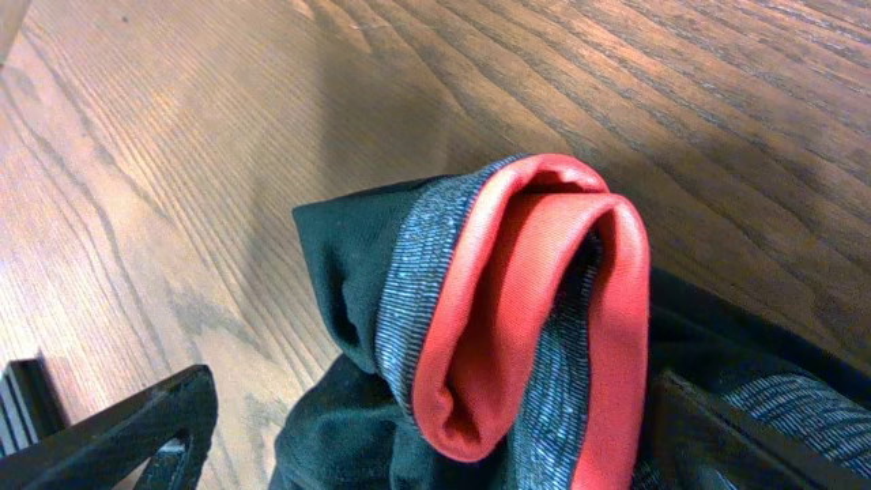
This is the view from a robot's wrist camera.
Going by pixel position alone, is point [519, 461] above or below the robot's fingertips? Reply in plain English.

In the picture, point [519, 461] is below the robot's fingertips.

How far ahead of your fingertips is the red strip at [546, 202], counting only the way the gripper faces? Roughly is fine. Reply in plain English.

The forward offset of the red strip at [546, 202] from the gripper's fingertips along the gripper's axis is 0.01 meters.

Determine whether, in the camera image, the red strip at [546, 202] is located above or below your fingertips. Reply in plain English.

The red strip at [546, 202] appears above the fingertips in the camera image.

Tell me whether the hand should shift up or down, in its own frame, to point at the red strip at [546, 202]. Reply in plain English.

To aim directly at the red strip at [546, 202], the end effector must shift, in its own frame, up.

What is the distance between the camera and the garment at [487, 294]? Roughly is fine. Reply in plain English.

The estimated depth of the garment at [487, 294] from the camera is 0.09 meters.

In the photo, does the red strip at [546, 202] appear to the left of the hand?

nope

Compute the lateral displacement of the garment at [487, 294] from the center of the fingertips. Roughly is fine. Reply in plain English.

Laterally, the garment at [487, 294] lies away from the gripper tips by 0.01 meters right.

